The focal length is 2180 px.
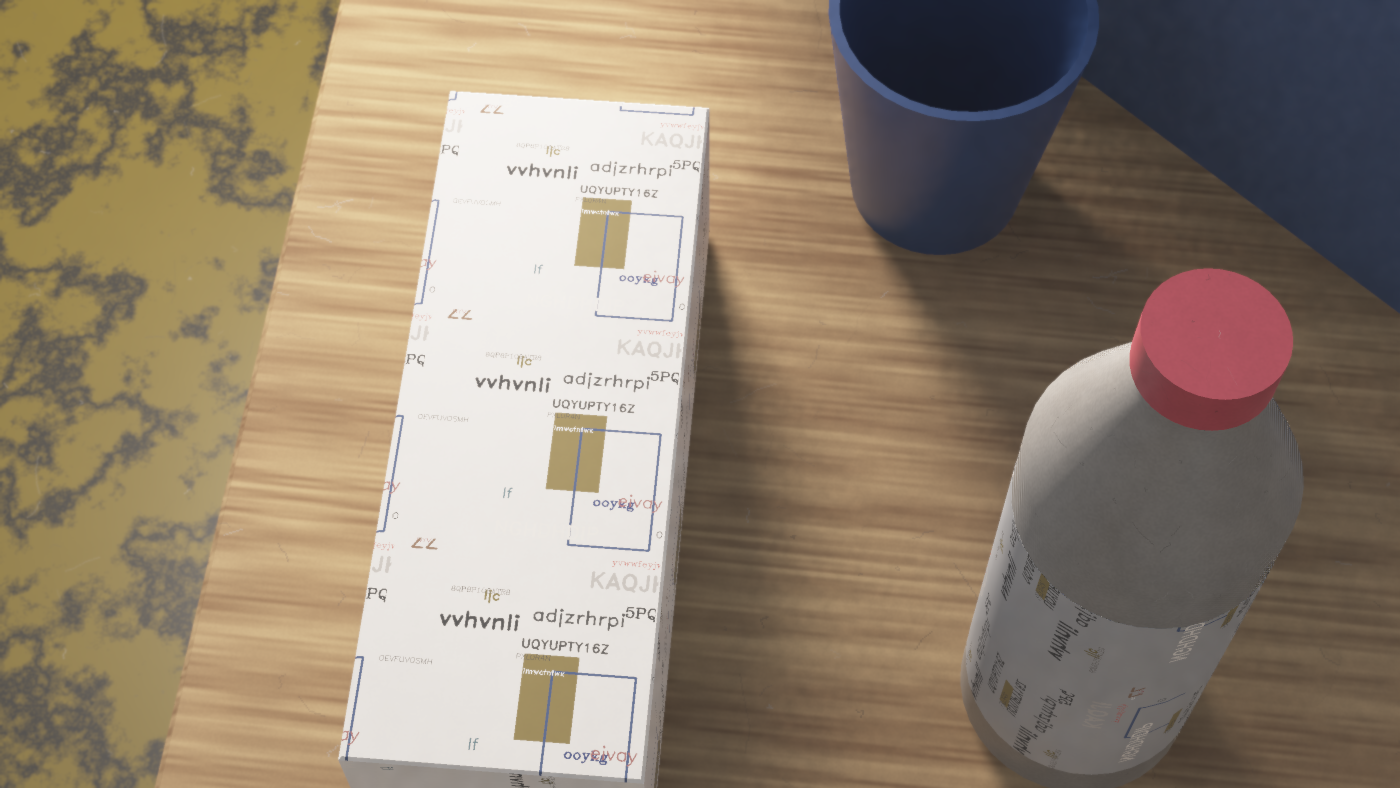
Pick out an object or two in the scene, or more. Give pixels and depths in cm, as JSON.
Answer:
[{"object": "cup", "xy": [952, 65], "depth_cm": 66.8}]

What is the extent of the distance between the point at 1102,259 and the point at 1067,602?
201mm

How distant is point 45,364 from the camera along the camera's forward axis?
4.401 feet

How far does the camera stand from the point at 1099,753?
0.557 metres

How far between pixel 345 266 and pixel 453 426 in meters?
0.120

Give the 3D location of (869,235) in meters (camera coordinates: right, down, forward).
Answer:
(0.052, -0.049, 0.670)

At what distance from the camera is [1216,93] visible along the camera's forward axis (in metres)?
0.652

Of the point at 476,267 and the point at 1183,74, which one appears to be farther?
the point at 1183,74

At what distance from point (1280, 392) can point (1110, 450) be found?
206mm

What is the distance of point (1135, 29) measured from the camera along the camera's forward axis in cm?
66.1

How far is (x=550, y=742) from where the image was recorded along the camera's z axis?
1.716 ft

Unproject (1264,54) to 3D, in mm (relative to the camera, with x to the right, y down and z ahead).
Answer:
(161, -97, 624)

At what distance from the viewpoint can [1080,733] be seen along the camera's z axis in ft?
1.794

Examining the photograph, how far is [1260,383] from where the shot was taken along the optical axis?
426mm

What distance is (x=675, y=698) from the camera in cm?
59.8

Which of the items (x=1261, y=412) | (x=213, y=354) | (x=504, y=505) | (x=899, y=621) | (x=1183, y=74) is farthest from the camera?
(x=213, y=354)

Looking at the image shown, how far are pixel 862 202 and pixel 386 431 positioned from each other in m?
0.159

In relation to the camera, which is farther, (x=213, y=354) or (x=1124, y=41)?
(x=213, y=354)
